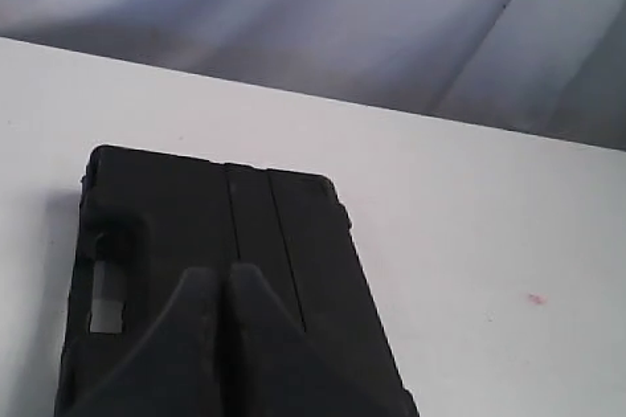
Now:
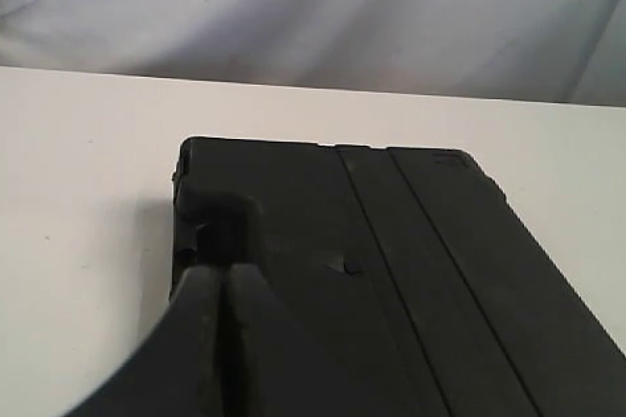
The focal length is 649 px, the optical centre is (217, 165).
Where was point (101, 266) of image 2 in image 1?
[10, 257]
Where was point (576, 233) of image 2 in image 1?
[404, 249]
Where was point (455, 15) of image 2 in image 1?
[359, 14]
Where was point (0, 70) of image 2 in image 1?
out of view
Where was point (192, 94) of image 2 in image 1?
[108, 78]
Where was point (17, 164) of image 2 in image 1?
out of view
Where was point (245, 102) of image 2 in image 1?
[156, 92]
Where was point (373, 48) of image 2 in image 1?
[284, 33]
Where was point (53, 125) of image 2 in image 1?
out of view
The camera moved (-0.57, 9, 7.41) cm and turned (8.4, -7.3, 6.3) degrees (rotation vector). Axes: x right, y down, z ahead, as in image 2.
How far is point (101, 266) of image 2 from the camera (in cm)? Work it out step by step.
In image 1: (10, 257)
Lens distortion: small
Corrected for the turn = (10, 257) rotated by (-8.4, 7.3, -6.3) degrees = (109, 370)
Disparity in y = 370 − 266 = 104 px
Pixels from centre = 370 − 165 = 205 px
Depth = (focal length × move down − pixels from centre × move ahead) / disparity = (649 × 9 − 205 × 7.41) / 104 = (5841 − 1519.05) / 104 = 4321.95 / 104 = 41.6 cm
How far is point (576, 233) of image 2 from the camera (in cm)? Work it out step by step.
In image 1: (404, 249)
Lens distortion: small
Corrected for the turn = (404, 249) rotated by (-8.4, 7.3, -6.3) degrees = (519, 327)
Disparity in y = 327 − 233 = 94 px
Pixels from centre = 327 − 165 = 162 px
Depth = (focal length × move down − pixels from centre × move ahead) / disparity = (649 × 9 − 162 × 7.41) / 94 = (5841 − 1200.42) / 94 = 4640.58 / 94 = 49.4 cm
